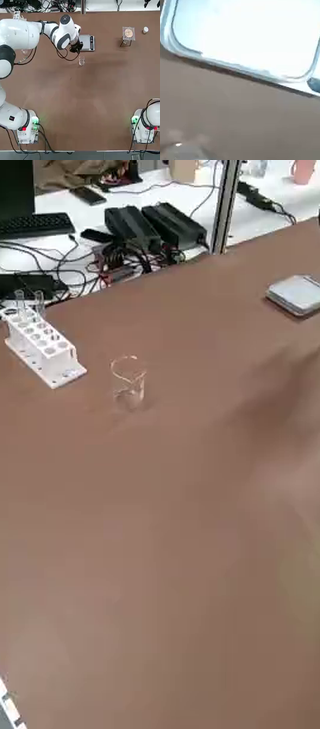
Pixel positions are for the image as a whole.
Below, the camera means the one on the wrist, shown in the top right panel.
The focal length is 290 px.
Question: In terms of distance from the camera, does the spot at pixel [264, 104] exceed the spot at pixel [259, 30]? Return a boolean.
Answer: True

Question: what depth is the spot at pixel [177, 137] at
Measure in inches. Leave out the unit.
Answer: 11.0

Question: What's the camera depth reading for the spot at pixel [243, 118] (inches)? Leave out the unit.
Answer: 12.0

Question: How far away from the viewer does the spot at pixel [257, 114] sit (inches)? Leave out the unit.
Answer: 12.2

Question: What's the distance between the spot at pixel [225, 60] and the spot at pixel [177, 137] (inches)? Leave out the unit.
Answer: 3.6

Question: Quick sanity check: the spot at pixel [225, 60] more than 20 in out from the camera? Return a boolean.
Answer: False

